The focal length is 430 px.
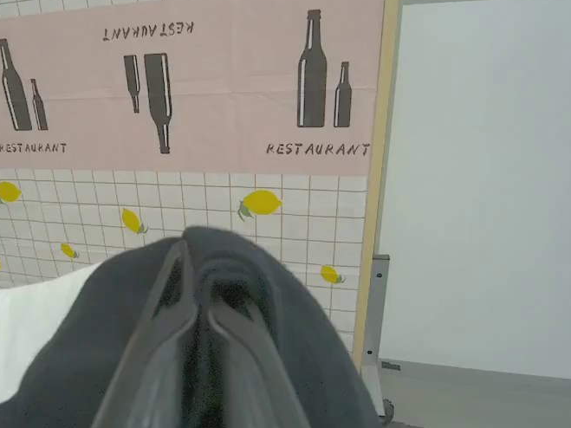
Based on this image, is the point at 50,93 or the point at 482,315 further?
the point at 482,315

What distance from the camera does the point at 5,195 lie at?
0.87 metres

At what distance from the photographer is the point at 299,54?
71.2cm

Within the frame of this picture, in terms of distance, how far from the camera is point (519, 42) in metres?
0.85

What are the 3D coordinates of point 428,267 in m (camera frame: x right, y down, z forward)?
(0.308, 0.119, 1.038)

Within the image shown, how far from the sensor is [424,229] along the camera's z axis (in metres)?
1.00

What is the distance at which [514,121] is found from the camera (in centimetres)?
90.5

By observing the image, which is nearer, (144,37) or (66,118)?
(144,37)

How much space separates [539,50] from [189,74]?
619mm

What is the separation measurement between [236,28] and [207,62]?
7.5 centimetres

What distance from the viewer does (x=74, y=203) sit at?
0.86 meters

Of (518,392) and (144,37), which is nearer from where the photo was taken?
(144,37)

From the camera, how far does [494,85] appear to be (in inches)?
34.78

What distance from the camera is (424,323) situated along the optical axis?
1.10m

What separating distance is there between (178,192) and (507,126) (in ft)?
2.08

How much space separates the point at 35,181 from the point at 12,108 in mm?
162

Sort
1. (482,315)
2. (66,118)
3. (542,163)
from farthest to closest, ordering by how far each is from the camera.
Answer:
(482,315)
(542,163)
(66,118)

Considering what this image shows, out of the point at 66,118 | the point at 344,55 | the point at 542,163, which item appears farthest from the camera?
the point at 542,163

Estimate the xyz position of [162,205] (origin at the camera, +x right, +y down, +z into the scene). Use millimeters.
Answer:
(-247, -16, 842)

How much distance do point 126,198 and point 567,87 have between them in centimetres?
84.5

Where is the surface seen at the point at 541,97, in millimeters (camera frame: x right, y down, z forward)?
(455, -212, 885)

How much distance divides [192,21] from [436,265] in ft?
2.39

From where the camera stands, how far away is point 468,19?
844 mm
